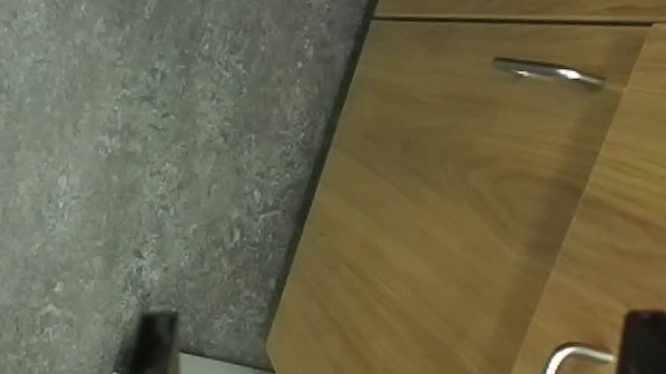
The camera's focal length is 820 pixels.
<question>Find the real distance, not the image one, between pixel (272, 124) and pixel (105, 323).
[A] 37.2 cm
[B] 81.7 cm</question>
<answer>[A] 37.2 cm</answer>
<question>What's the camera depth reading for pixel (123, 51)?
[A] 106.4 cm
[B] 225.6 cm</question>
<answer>[A] 106.4 cm</answer>
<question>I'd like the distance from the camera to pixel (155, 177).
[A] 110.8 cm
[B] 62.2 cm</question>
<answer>[A] 110.8 cm</answer>
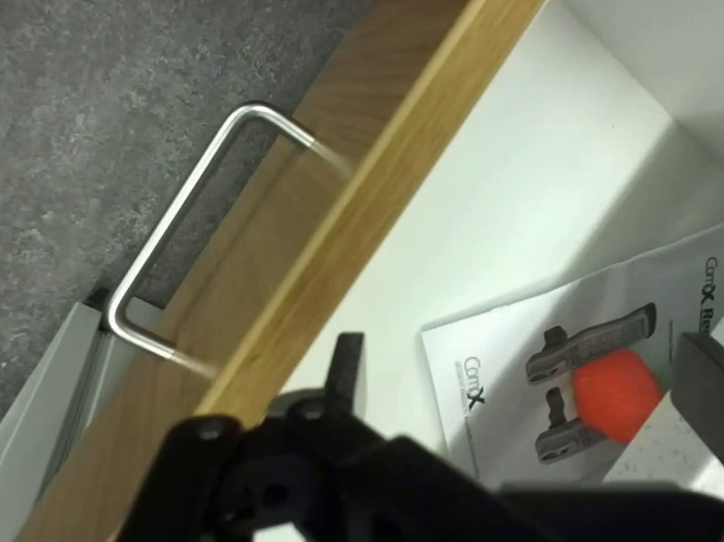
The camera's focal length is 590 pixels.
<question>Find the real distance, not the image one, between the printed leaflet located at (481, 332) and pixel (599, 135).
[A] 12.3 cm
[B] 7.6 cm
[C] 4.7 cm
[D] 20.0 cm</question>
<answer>[A] 12.3 cm</answer>
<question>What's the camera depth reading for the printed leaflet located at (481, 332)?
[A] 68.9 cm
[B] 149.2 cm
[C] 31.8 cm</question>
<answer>[C] 31.8 cm</answer>
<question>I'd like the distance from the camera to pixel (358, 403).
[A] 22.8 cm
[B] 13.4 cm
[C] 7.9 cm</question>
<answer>[B] 13.4 cm</answer>
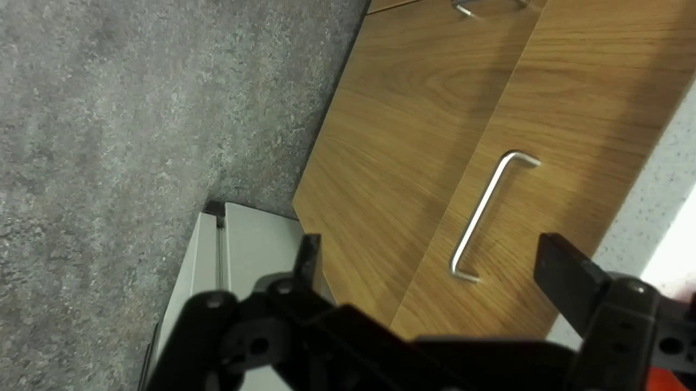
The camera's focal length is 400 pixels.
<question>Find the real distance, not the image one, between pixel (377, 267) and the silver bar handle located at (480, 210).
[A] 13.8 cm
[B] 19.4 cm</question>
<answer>[B] 19.4 cm</answer>
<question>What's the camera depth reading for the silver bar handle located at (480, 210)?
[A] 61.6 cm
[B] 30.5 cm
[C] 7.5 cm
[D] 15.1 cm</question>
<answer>[B] 30.5 cm</answer>
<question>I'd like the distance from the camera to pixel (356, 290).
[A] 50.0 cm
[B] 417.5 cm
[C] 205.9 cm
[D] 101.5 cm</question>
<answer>[A] 50.0 cm</answer>
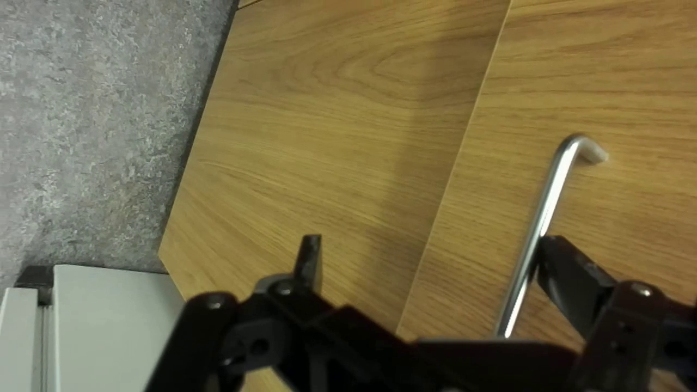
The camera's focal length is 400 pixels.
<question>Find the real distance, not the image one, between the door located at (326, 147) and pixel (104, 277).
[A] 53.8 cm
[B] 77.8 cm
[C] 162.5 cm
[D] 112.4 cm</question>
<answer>[A] 53.8 cm</answer>
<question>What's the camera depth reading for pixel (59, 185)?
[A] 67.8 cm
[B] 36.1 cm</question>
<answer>[A] 67.8 cm</answer>
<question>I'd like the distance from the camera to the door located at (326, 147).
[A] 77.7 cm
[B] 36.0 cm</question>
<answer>[B] 36.0 cm</answer>
